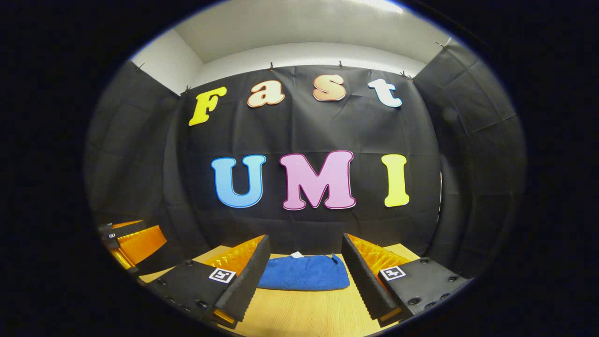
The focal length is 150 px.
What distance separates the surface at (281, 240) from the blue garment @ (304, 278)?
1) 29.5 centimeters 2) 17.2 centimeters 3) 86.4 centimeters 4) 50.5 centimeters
1)
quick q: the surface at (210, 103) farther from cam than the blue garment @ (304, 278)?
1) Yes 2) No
1)
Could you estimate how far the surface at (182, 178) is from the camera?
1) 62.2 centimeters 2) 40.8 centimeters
1)
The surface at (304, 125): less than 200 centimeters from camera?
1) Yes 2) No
1)
